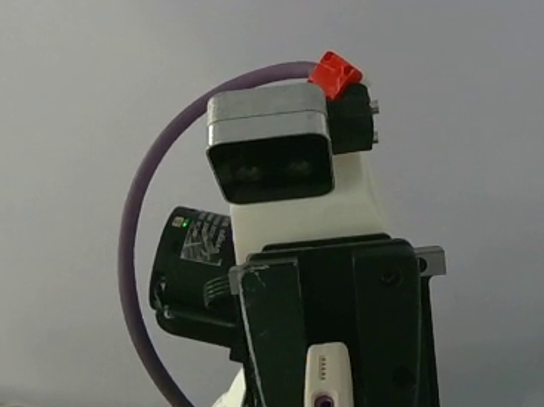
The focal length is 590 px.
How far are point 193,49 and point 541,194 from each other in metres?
0.37

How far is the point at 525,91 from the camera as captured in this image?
0.52 m

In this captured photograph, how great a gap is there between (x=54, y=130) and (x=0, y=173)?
3.30 inches

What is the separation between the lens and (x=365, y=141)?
0.20 metres

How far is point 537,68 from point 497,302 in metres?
0.26

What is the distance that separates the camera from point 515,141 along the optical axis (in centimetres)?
54.4

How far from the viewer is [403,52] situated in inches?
20.70

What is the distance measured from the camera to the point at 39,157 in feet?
2.07

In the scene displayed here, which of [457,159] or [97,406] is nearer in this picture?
[457,159]

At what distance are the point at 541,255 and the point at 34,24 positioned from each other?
22.13 inches

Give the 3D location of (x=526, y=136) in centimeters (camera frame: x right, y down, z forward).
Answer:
(24.4, -6.4, 54.2)

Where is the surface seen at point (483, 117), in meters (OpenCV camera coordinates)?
(0.201, -0.081, 0.538)

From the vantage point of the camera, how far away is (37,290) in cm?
70.9

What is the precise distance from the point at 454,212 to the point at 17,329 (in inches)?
20.96

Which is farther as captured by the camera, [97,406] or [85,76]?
[97,406]

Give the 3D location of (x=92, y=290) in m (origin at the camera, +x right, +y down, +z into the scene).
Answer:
(-0.206, 0.100, 0.699)

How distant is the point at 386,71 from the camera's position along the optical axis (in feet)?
1.76

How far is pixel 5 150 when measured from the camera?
2.068 feet

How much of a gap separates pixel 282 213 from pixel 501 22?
0.40 metres

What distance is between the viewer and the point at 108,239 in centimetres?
66.1

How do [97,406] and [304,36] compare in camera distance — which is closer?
[304,36]
